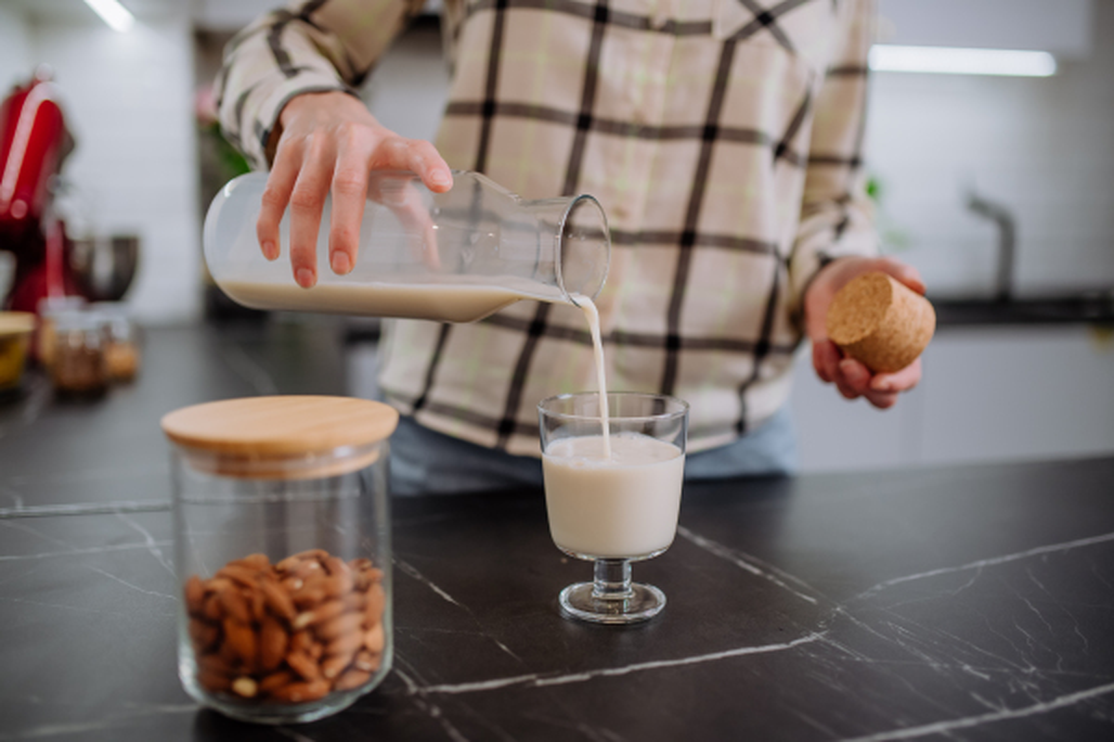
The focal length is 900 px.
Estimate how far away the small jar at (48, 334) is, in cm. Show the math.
Edge pixels: (80, 296), (41, 363)
Actual span ≈ 16.4 cm
Span in pixels = sqrt((80 - 41)^2 + (363 - 296)^2) = 78 px
Depth = focal length * actual span / span in pixels = 900 * 16.4 / 78 = 189.2 cm
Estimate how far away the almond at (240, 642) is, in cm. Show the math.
Edge pixels: (226, 617), (254, 667)
Actual span ≈ 3.3 cm
Span in pixels = sqrt((254 - 226)^2 + (667 - 617)^2) = 57 px
Depth = focal length * actual span / span in pixels = 900 * 3.3 / 57 = 52.1 cm
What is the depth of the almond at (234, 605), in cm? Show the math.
Edge pixels: (232, 586), (245, 624)
Actual span ≈ 2.4 cm
Span in pixels = sqrt((245 - 232)^2 + (624 - 586)^2) = 40 px
Depth = focal length * actual span / span in pixels = 900 * 2.4 / 40 = 54.0 cm
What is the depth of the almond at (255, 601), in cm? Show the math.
Edge pixels: (252, 588), (262, 619)
Actual span ≈ 1.9 cm
Span in pixels = sqrt((262 - 252)^2 + (619 - 588)^2) = 33 px
Depth = focal length * actual span / span in pixels = 900 * 1.9 / 33 = 51.8 cm
